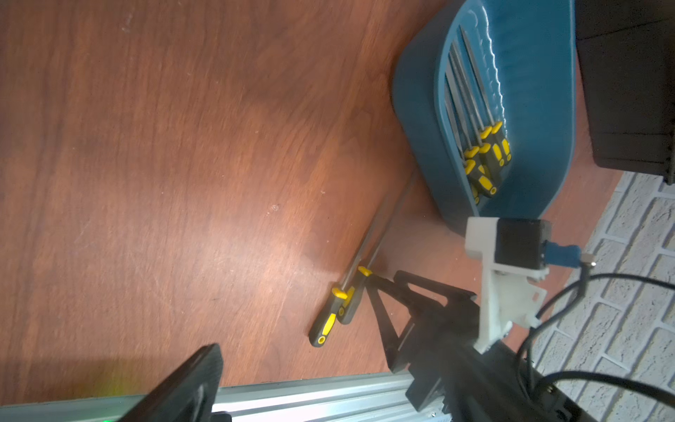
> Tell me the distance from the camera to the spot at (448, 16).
Its depth is about 6.6 in.
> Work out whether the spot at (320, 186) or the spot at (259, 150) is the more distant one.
The spot at (320, 186) sits farther back.
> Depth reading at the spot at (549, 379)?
It's about 6.1 in away.
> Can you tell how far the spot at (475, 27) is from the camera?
I'd estimate 9.4 in.
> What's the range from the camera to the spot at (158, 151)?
Close to 6.0 in.
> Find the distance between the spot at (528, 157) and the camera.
Roughly 12.0 in.
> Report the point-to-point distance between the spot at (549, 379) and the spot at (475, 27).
11.4 in
